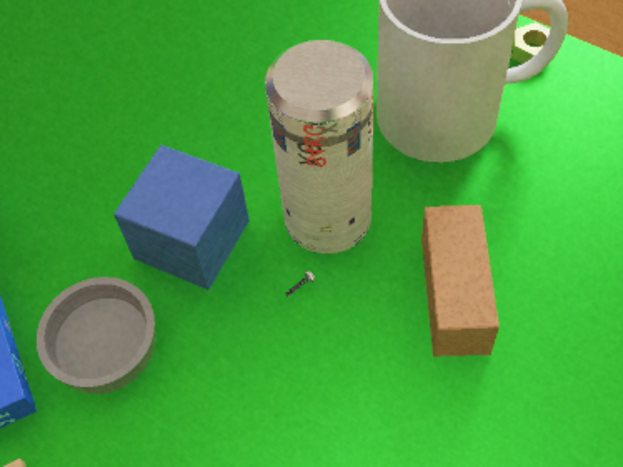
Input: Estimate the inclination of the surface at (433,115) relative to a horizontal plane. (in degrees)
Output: About 90°.
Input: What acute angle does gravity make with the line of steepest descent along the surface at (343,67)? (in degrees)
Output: About 90°.
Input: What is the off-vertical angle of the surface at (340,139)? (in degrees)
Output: About 0°.
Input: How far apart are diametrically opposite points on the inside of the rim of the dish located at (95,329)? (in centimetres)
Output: About 5.7 cm.
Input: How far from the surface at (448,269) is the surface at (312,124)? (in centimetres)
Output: About 11.9 cm.
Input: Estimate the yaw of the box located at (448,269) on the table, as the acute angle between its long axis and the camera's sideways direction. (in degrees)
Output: About 89°.
